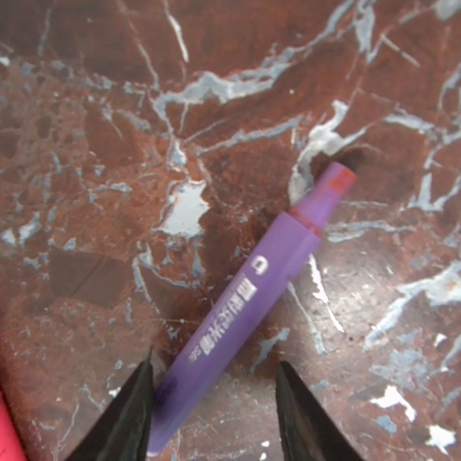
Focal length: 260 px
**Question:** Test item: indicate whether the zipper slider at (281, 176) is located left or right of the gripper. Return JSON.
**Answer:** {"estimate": null}

